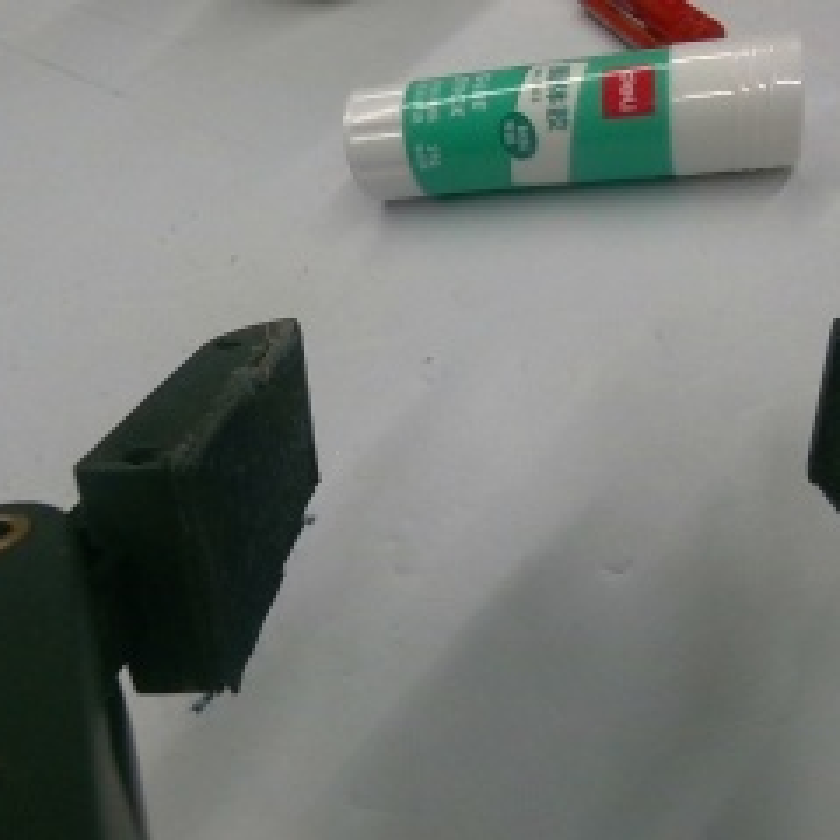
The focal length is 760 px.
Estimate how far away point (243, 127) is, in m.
0.218
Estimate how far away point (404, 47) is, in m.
0.225
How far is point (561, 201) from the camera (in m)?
0.171
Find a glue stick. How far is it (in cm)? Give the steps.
Position in the image: (687, 110)
Edges: (348, 137), (801, 100)
Size in the image = sqrt((801 - 348)**2 + (137 - 100)**2) = 455 px
Physical size ~ 9.5 cm
Depth = focal length * physical size / size in the image = 760 * 9.5 / 455 = 15.9 cm
